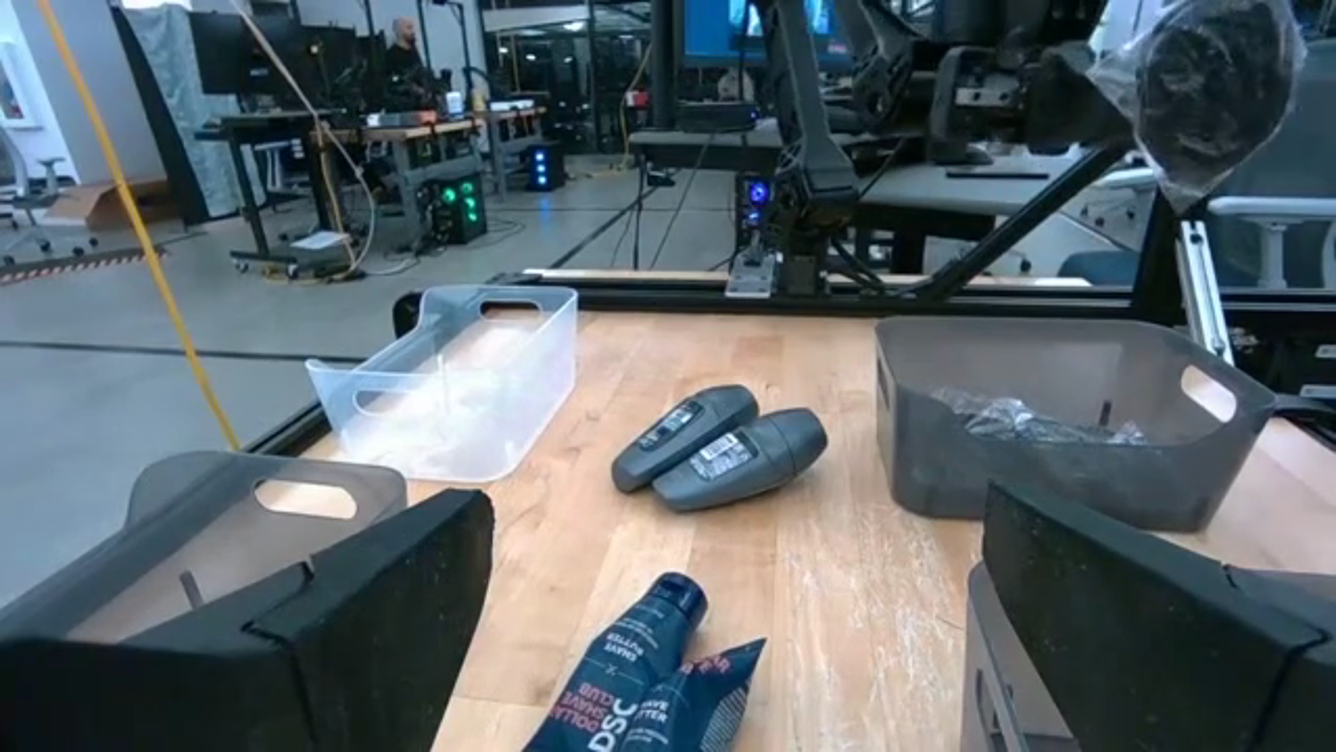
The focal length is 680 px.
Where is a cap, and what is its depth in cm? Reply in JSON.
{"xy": [675, 588], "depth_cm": 31.3}
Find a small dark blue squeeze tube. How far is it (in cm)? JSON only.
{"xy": [633, 656], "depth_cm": 28.0}
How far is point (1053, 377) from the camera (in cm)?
47.3
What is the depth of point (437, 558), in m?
0.09
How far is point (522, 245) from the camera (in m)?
3.65
